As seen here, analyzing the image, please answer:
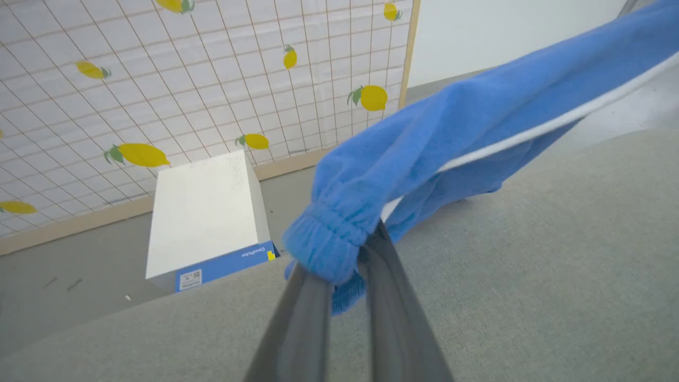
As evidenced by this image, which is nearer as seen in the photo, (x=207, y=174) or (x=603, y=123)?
(x=207, y=174)

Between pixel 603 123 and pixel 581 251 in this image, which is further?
pixel 603 123

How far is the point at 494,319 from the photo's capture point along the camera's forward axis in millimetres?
227

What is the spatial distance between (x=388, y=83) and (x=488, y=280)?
564 mm

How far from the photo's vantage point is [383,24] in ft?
1.867

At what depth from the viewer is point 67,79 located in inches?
17.53

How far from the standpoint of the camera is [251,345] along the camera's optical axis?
9.04 inches

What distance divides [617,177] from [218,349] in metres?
0.515

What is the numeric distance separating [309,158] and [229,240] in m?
0.356

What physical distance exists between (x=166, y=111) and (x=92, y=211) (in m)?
0.396

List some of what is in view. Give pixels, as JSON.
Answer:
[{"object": "shorts", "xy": [451, 122]}, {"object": "bunched waistband", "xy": [327, 241]}]

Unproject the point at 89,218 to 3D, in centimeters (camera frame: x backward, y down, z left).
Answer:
(-69.2, 10.2, 67.7)

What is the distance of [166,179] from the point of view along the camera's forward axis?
2.138 ft

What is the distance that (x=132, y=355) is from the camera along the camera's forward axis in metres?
0.233

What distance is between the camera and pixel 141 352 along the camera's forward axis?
23.4cm

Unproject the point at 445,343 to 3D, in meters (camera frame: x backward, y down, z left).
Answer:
(-0.217, 0.138, -0.092)

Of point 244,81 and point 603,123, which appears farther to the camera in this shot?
point 603,123

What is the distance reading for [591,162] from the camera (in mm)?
357
